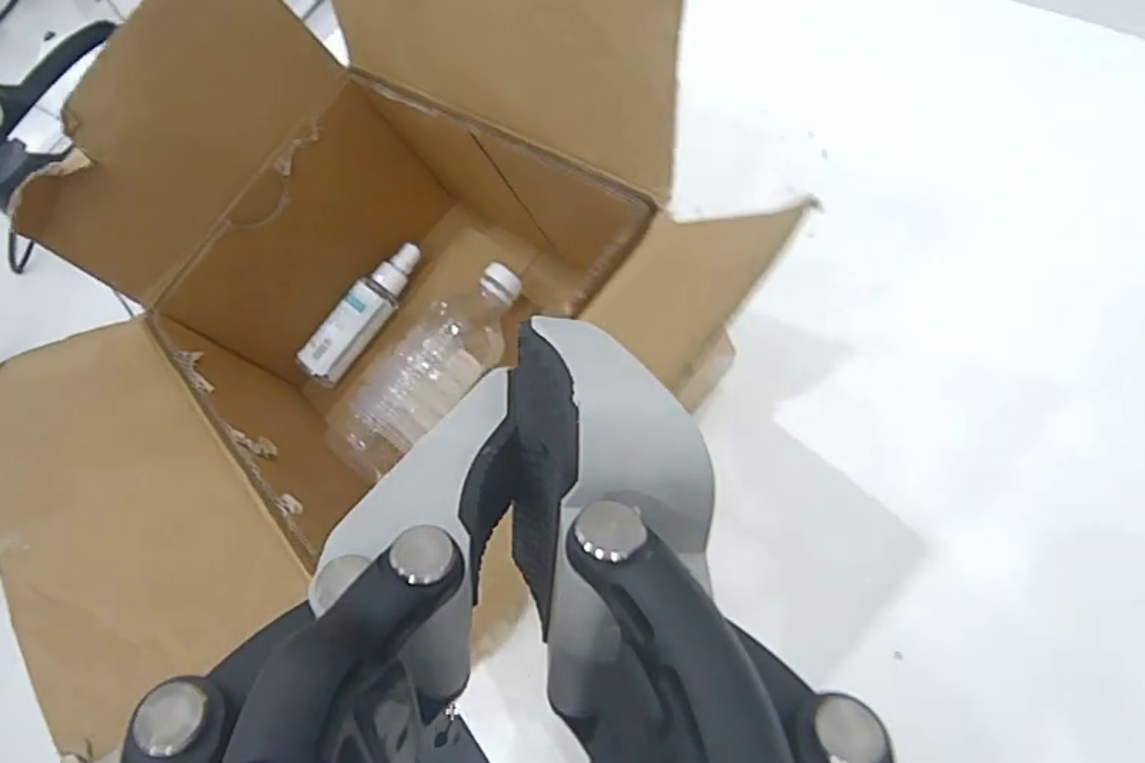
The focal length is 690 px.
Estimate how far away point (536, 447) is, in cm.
11.0
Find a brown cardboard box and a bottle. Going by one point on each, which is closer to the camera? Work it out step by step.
Brown cardboard box: at (167, 486), depth ≈ 36.6 cm
Bottle: at (357, 319), depth ≈ 56.4 cm
Depths: 36.6 < 56.4
Answer: brown cardboard box
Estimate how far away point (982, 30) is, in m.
0.44
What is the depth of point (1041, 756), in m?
0.29
